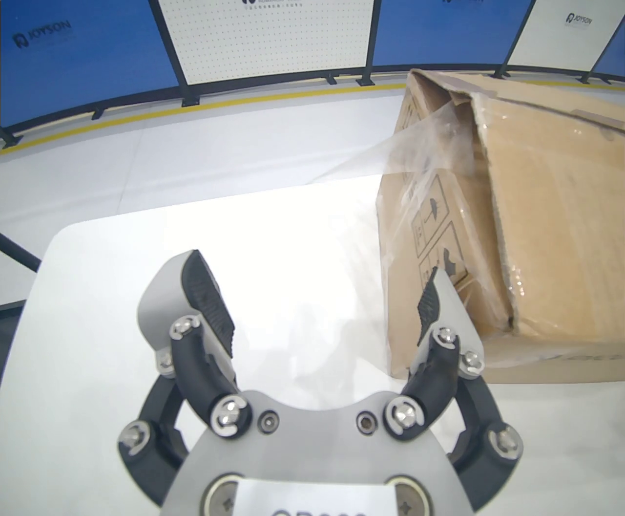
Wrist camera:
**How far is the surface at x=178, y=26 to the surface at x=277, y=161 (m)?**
about 1.148 m

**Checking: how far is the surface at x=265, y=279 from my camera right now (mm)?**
about 273 mm

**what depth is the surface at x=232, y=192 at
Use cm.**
about 125.2 cm

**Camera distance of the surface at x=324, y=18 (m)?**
about 1.601 m

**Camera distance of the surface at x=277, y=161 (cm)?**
about 140.8 cm

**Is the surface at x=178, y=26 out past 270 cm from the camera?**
no

